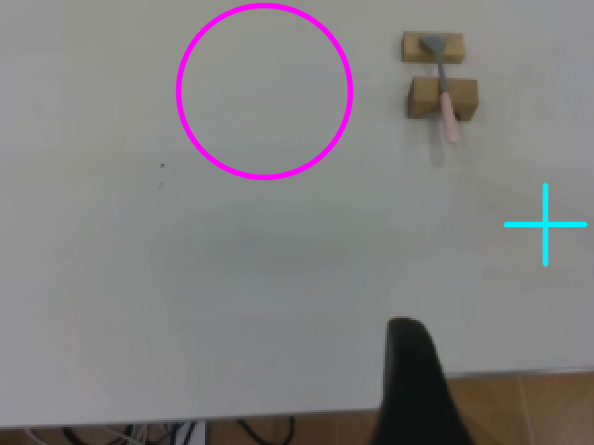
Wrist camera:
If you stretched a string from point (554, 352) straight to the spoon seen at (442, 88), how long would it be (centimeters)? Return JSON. {"estimate_cm": 25.6}
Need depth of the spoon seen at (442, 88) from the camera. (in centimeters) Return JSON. {"estimate_cm": 54.2}
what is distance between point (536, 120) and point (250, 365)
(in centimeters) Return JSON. {"estimate_cm": 36.5}
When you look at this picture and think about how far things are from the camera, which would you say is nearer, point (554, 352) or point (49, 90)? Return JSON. {"estimate": "point (554, 352)"}
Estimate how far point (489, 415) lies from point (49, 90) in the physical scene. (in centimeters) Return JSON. {"estimate_cm": 126.9}
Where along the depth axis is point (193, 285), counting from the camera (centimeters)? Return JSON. {"estimate_cm": 49.1}
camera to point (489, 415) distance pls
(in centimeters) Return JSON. {"estimate_cm": 143.1}
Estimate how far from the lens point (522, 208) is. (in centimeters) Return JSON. {"estimate_cm": 52.3}
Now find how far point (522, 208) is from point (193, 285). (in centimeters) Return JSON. {"estimate_cm": 30.4}
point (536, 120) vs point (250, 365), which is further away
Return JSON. {"estimate": "point (536, 120)"}
